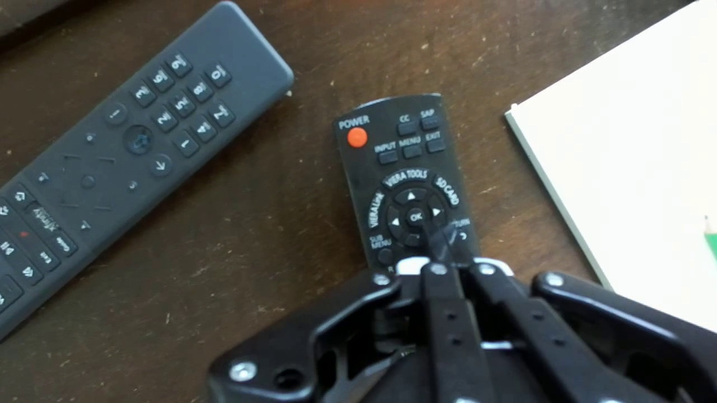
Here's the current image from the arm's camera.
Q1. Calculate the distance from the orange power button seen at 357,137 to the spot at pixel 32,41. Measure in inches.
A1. 6.1in.

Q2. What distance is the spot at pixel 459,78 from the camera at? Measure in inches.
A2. 7.9in.

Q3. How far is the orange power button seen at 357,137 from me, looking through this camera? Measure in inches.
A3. 6.7in.

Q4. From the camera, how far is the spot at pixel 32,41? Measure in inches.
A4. 7.3in.

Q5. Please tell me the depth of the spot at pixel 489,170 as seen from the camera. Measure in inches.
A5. 7.9in.

